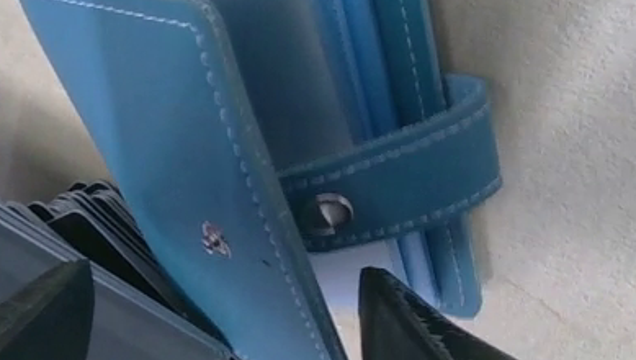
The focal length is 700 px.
Looking through the camera, the spot at x=8, y=333 is about 0.096 metres away.
The range from the camera to the spot at x=586, y=285 is 0.163 metres.
The range from the camera to the spot at x=192, y=23 is 0.089 metres.
The depth at the spot at x=625, y=297 is 0.162 metres.
Judging by eye, the spot at x=564, y=262 is 0.161 metres from the camera.
